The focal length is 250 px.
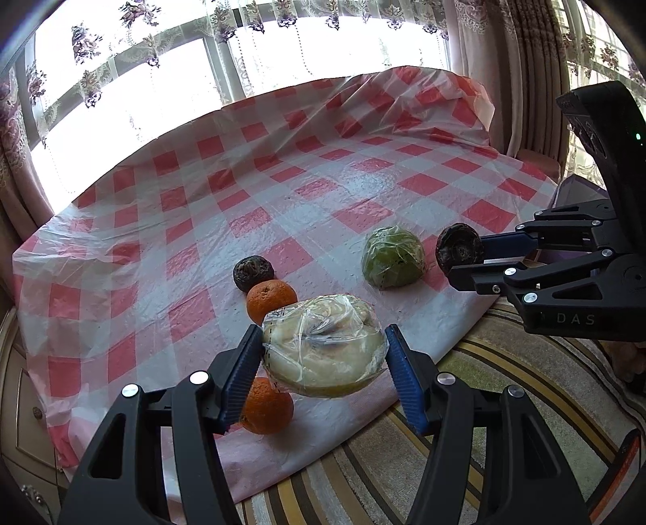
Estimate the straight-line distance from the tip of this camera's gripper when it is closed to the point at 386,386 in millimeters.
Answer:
61

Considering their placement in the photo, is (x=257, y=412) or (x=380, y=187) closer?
(x=257, y=412)

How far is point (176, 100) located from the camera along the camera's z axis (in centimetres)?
47.8

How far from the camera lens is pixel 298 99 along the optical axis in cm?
54.7

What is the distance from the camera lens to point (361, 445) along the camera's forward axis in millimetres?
119

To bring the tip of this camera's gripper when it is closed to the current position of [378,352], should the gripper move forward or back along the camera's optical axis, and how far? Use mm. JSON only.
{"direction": "back", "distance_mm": 23}

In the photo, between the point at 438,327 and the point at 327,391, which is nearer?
the point at 327,391

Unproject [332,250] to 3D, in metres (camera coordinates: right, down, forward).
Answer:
(0.008, -0.019, 0.257)

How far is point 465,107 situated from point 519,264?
449 mm

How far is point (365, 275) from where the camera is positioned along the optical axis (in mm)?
216

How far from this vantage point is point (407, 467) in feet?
0.31

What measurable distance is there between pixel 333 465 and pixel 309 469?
0.02 m

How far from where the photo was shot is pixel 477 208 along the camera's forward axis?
0.26 metres

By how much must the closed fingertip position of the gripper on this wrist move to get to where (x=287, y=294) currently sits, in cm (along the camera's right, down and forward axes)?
(-2.8, -1.4, 5.9)

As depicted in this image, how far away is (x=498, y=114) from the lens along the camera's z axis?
0.77m

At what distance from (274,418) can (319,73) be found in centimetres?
84.0

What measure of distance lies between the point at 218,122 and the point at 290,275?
0.49 meters

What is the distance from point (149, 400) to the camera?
6.2 cm

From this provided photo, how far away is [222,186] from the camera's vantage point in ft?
1.55

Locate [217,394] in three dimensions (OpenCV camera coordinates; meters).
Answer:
(-0.035, 0.041, 0.068)

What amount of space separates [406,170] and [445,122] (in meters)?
0.21

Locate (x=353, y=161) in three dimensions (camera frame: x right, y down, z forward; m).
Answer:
(0.053, -0.195, 0.425)

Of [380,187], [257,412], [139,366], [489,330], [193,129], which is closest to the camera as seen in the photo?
[257,412]

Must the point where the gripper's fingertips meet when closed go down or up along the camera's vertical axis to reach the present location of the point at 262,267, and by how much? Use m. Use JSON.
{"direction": "up", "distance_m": 0.035}

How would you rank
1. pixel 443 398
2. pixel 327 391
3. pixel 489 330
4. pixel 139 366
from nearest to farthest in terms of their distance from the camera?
pixel 443 398 < pixel 327 391 < pixel 489 330 < pixel 139 366

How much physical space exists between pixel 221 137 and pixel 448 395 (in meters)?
0.63

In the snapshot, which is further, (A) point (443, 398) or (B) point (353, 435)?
(B) point (353, 435)
